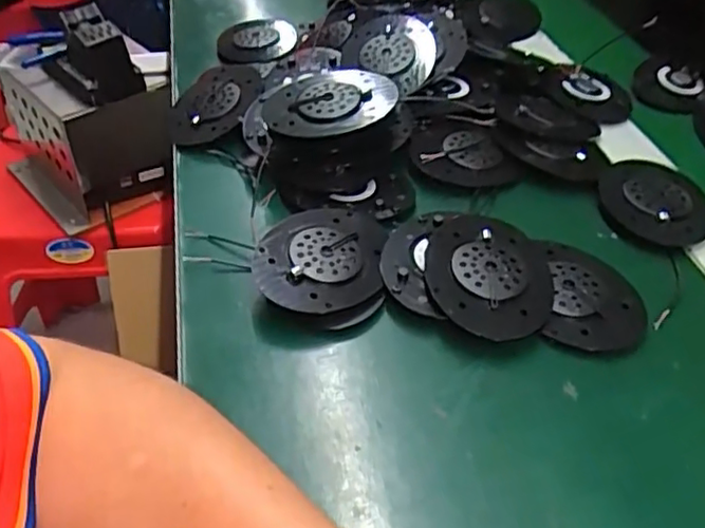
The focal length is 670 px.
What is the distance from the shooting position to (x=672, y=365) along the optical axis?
0.34 meters

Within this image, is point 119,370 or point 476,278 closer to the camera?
point 119,370

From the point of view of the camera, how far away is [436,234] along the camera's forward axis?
390mm

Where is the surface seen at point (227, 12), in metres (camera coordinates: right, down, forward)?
(-0.120, -0.242, 0.644)

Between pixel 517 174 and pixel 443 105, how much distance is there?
7.9cm

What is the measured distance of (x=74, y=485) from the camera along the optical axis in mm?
235

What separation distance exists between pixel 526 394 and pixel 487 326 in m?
0.04

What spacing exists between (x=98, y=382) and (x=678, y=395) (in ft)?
0.87

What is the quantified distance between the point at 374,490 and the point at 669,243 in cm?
24.0

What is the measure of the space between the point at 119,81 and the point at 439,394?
0.61m

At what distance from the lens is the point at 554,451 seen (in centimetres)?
30.9

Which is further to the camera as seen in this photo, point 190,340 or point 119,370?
point 190,340

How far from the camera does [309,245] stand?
1.220 feet

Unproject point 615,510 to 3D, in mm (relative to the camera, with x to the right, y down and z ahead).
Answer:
(111, 104, 290)

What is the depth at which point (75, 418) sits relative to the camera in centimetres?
24.8

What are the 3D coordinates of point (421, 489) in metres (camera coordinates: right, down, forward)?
(0.030, 0.098, 0.296)

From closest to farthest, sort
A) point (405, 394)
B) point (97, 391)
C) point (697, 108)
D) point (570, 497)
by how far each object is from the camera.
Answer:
point (97, 391) < point (570, 497) < point (405, 394) < point (697, 108)

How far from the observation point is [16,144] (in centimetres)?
90.7

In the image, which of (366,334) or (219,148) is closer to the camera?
(366,334)

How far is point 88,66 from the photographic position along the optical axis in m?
0.76

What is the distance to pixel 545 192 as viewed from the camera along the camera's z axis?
43.9cm

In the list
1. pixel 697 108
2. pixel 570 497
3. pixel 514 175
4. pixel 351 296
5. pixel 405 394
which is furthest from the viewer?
pixel 697 108

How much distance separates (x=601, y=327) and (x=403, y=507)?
147 millimetres
